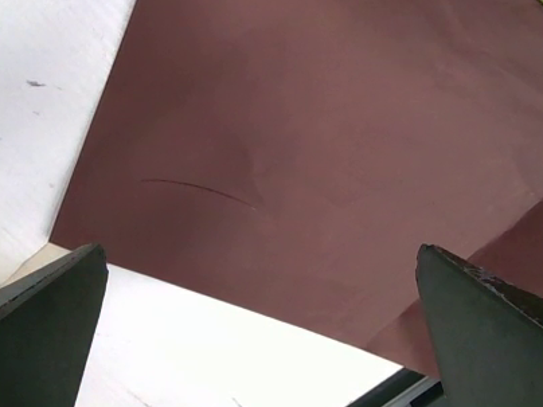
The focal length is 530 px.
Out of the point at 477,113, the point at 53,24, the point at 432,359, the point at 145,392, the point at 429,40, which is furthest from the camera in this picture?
the point at 432,359

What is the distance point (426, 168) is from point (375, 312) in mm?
94

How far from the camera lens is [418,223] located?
0.306 metres

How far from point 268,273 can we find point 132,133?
10.8 cm

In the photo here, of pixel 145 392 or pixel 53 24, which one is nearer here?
pixel 53 24

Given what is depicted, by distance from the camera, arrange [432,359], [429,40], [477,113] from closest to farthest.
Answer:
1. [429,40]
2. [477,113]
3. [432,359]

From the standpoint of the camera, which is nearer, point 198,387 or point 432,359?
point 198,387

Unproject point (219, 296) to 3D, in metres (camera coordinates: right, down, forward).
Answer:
(-0.029, 0.052, 0.298)

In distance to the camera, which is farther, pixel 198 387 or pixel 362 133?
pixel 198 387

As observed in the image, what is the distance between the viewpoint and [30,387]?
102mm

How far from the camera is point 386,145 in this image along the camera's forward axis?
11.15 inches

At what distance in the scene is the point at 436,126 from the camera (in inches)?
11.20

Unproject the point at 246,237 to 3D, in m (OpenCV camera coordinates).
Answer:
(-0.014, 0.018, 0.288)

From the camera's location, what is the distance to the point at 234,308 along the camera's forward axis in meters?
0.303

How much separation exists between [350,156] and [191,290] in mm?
114

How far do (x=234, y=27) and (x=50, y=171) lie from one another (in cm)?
11.2

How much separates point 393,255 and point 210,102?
14.0 centimetres

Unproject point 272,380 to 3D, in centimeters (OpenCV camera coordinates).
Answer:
(0.0, 11.0, 32.8)

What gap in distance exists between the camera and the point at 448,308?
0.407 ft

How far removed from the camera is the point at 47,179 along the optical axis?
0.255m

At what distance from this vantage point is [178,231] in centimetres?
27.9

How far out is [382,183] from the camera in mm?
291

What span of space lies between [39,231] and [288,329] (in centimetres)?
15.0
